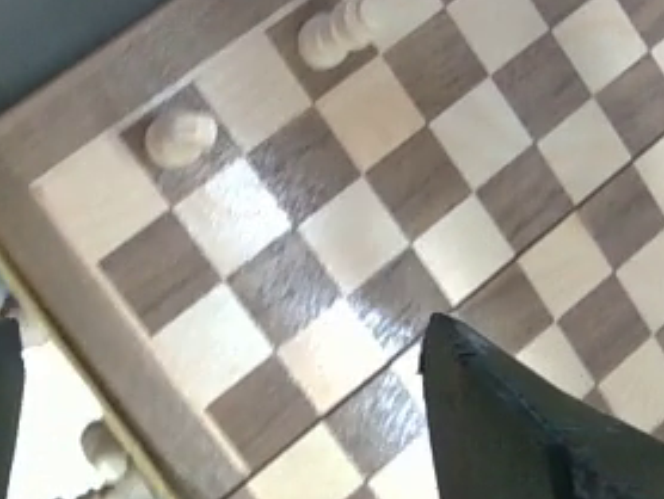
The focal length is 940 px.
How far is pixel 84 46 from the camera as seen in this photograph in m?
0.316

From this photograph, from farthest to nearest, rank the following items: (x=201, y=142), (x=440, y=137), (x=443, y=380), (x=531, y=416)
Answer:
(x=440, y=137) > (x=201, y=142) > (x=443, y=380) > (x=531, y=416)

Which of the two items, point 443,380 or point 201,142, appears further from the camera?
point 201,142

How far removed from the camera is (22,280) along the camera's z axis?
286mm

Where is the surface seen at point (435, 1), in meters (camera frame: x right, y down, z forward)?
(0.036, -0.088, 0.337)

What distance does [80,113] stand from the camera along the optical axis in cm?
29.3

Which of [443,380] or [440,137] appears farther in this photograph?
[440,137]

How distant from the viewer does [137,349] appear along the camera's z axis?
0.300 m

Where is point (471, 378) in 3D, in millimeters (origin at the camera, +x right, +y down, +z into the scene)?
(17, 16, 121)

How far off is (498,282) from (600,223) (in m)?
0.048

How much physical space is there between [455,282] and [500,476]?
9.15 inches

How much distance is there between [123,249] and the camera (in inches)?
11.73

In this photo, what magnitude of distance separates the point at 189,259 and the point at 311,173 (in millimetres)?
52

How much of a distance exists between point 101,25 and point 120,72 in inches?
1.26

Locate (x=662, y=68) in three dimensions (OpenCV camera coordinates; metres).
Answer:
(0.124, -0.069, 0.370)

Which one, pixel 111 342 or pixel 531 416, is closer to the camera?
pixel 531 416

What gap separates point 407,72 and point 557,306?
0.103m

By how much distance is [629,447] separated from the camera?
0.097 metres

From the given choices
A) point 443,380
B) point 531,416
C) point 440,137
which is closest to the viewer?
point 531,416

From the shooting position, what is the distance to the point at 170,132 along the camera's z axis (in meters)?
0.295

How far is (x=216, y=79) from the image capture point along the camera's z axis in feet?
1.013

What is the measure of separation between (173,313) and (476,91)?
135mm

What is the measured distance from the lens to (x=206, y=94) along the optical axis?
308 mm
